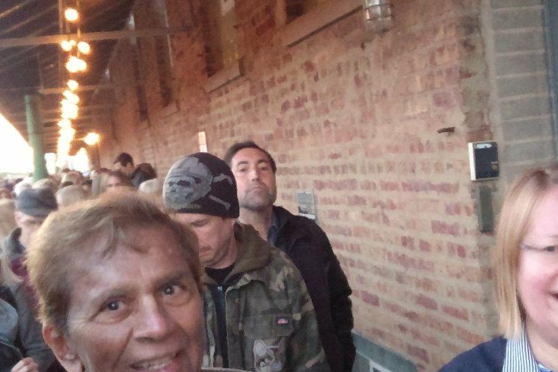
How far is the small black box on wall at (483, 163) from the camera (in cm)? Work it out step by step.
Opposite edges: (483, 141), (483, 181)
Actual span ≈ 19.6 cm
Apparent span = 181 - 141 = 40 px
Focal length ≈ 660 px
Depth = focal length · actual span / apparent span = 660 · 19.6 / 40 = 323.4 cm
